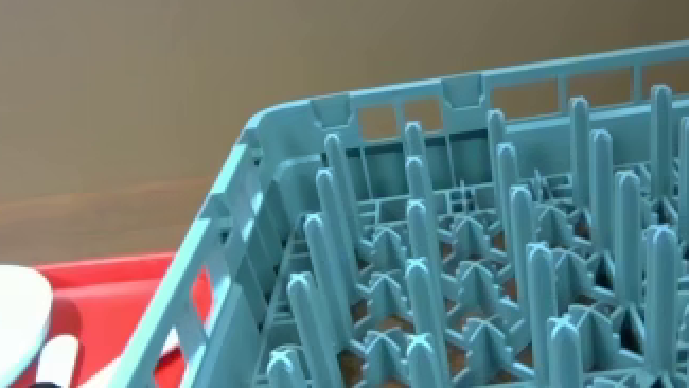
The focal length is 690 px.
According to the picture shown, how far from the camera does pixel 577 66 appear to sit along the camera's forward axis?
0.461m

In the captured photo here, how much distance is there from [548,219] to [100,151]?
44.0cm

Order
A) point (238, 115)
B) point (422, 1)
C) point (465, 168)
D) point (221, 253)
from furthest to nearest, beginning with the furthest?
1. point (238, 115)
2. point (422, 1)
3. point (465, 168)
4. point (221, 253)

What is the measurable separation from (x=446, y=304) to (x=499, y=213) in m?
0.087

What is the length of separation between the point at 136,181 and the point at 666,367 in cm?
52.1

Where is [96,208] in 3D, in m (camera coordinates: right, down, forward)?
(-0.226, 0.013, 0.654)

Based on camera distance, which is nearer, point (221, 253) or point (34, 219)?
point (221, 253)

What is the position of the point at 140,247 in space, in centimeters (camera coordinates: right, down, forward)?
(-16.1, 4.2, 56.7)

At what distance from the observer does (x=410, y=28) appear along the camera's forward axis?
585mm

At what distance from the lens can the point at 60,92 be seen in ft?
2.129

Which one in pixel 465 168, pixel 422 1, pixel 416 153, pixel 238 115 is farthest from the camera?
pixel 238 115

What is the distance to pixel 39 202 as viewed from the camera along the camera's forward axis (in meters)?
0.698

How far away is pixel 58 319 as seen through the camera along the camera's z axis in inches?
19.33

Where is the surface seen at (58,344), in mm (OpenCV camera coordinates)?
(-176, 93, 446)

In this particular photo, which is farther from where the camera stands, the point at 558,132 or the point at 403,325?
the point at 558,132

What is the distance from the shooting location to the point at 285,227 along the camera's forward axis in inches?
19.54

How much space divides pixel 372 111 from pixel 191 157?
239 mm

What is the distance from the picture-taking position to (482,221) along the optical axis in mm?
470

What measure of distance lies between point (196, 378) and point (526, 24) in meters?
0.409

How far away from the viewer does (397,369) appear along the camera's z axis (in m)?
0.355

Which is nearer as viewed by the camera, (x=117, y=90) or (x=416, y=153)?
(x=416, y=153)

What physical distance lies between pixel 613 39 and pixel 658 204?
0.192 meters

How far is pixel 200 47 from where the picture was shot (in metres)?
0.614
